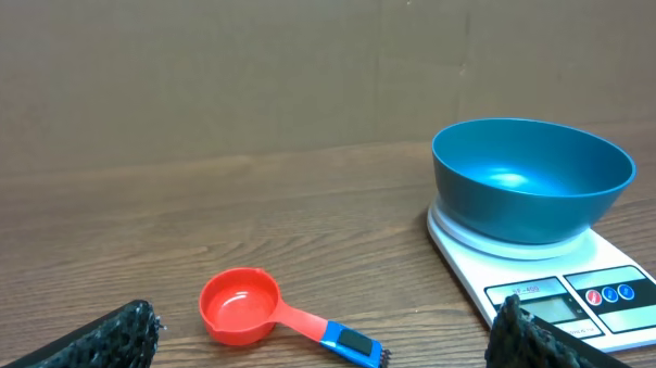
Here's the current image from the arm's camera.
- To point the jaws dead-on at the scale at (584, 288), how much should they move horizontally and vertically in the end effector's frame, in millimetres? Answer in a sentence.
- It's 211 mm to the right and 123 mm down in the gripper's frame.
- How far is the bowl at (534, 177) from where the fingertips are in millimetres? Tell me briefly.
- The bowl sits 378 mm from the gripper's fingertips.
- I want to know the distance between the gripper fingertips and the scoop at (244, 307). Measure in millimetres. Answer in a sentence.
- The straight-line distance between the gripper tips and the scoop at (244, 307) is 224 mm.
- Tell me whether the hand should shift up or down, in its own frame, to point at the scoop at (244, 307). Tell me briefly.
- Shift down.
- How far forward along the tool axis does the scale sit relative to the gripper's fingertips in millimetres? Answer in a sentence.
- The axial distance from the jaws to the scale is 156 mm.
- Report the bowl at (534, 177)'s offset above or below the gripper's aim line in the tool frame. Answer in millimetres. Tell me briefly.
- Go 81 mm down.
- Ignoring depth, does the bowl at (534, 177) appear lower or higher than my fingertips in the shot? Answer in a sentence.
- The bowl at (534, 177) is higher in the shot.
